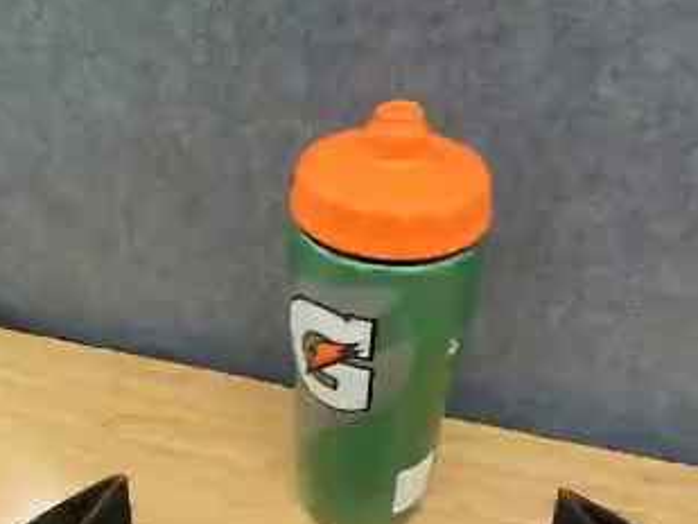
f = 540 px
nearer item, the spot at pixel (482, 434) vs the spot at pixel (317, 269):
spot at pixel (317, 269)
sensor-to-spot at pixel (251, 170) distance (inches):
12.4
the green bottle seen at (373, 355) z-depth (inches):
7.6
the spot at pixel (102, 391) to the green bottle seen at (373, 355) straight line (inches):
9.9
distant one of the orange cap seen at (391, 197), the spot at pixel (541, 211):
spot at pixel (541, 211)
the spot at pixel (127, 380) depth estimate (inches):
14.5
